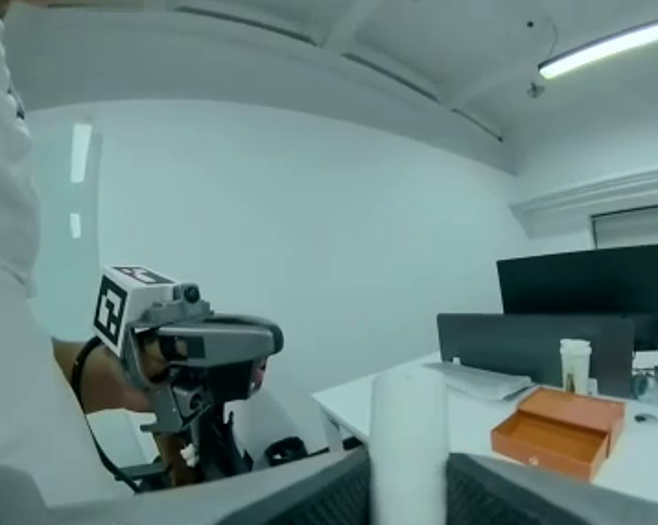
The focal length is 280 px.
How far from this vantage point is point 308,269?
193.9 centimetres

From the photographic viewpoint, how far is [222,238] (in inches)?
69.47

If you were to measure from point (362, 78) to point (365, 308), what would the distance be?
2.216m

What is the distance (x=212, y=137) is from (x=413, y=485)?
7.104ft

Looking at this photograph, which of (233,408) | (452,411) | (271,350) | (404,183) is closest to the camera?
(271,350)

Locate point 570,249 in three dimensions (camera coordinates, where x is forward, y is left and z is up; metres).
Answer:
(2.807, -3.114, 0.307)

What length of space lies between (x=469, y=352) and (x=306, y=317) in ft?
3.639

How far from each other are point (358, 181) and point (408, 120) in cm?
105.8

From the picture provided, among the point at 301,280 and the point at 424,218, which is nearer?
the point at 301,280

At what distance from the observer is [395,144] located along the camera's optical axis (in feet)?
8.283

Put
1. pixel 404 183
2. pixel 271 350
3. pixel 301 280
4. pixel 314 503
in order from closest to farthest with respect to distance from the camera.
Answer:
pixel 314 503, pixel 271 350, pixel 301 280, pixel 404 183

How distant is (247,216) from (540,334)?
1739 mm

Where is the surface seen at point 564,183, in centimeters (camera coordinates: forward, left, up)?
(273.7, -288.9, 117.4)

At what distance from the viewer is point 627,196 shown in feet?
6.873

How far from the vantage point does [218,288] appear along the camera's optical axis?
1696 mm

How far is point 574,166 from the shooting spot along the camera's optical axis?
2.616m

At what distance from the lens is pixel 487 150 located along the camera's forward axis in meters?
3.274

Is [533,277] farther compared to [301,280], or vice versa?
[301,280]

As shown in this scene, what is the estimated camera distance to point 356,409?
89.1 centimetres

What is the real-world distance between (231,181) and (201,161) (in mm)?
229

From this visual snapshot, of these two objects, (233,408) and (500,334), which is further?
(233,408)

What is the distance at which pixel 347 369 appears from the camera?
1879mm

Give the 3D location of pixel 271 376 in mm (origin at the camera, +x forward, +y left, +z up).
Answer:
(1690, 381, -694)
